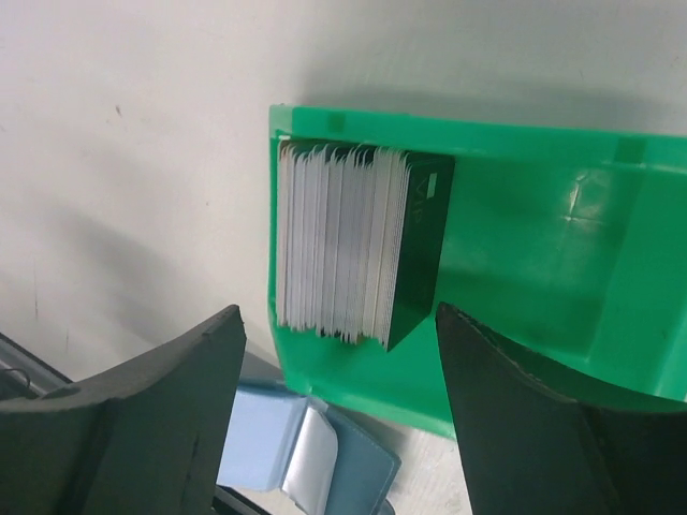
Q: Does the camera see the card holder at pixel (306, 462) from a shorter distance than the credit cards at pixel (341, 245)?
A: no
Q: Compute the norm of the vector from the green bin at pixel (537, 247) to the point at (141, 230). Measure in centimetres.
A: The straight-line distance between the green bin at pixel (537, 247) and the point at (141, 230) is 26.7 cm.
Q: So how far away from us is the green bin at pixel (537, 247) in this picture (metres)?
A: The range from the camera to the green bin at pixel (537, 247) is 0.206 m.
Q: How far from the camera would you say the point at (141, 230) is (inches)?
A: Measured from the camera, the point at (141, 230) is 12.1 in away.
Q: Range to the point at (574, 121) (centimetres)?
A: The point at (574, 121) lies at roughly 18.3 cm from the camera.
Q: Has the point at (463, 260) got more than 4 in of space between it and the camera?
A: yes
